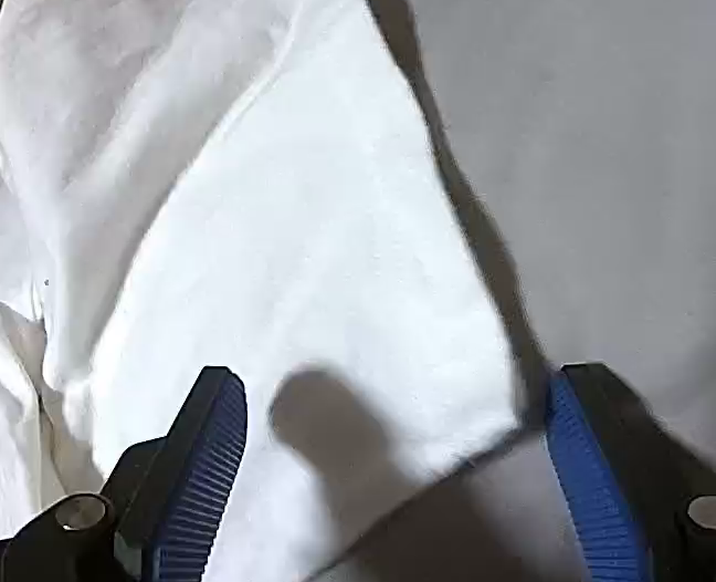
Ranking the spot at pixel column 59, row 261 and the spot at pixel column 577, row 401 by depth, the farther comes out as the spot at pixel column 59, row 261.
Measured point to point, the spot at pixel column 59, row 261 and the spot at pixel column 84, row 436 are 5.0 centimetres apart.
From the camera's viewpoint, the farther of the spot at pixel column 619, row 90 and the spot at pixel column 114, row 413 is the spot at pixel column 114, row 413.
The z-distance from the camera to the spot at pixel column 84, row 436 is 18.0 centimetres.
